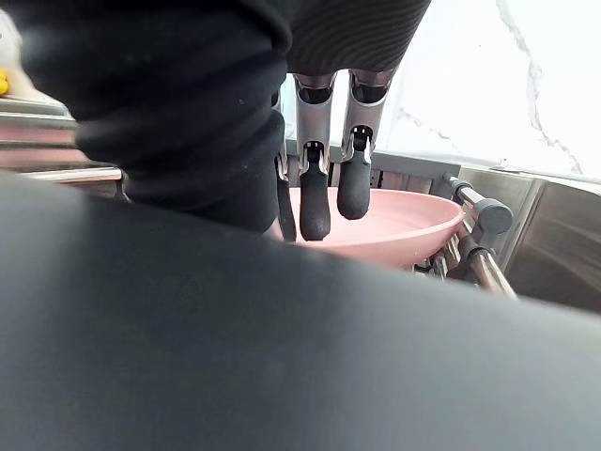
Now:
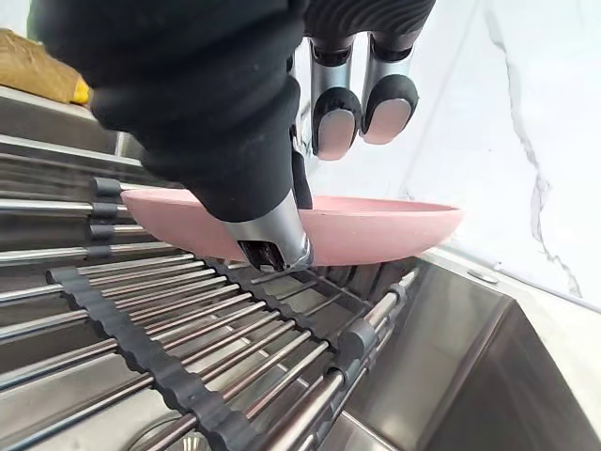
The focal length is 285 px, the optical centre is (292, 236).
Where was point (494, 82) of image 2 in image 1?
out of view
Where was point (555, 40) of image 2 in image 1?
out of view
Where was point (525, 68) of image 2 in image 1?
out of view
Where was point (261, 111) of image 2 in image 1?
on the gripper
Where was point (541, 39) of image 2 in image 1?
out of view
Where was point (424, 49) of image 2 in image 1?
out of view
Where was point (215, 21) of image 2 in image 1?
on the gripper
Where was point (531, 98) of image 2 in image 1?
out of view
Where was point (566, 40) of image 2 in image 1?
out of view
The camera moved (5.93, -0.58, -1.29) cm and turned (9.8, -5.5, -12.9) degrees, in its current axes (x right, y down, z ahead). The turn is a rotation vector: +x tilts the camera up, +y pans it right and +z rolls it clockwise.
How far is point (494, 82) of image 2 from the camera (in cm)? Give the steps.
In image 1: out of view, so can't triangulate
Depth by eye ≈ 41.3 cm
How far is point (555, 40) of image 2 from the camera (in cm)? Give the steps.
In image 1: out of view, so can't triangulate
Depth by eye ≈ 37.3 cm
